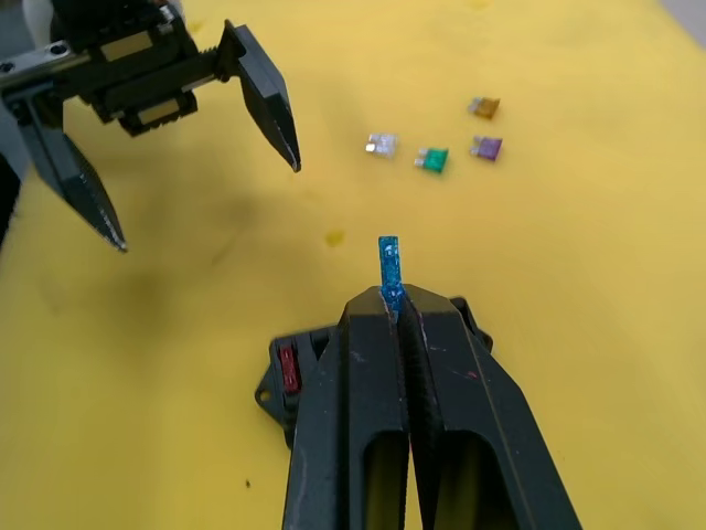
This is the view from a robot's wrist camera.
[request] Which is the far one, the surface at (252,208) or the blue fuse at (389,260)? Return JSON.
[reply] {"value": "surface at (252,208)"}
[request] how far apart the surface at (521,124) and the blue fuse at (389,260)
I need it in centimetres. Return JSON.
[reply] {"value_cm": 23.6}
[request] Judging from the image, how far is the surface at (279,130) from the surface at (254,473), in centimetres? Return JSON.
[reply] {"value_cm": 14.2}
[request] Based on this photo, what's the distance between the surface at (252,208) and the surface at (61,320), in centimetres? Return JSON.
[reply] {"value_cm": 11.1}
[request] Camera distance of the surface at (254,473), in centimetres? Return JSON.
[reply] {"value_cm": 17.8}
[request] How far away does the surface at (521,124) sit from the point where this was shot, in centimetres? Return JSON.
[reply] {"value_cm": 29.0}
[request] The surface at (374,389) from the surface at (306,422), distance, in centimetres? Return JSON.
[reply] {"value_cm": 1.1}
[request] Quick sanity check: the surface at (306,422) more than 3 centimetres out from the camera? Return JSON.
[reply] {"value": true}
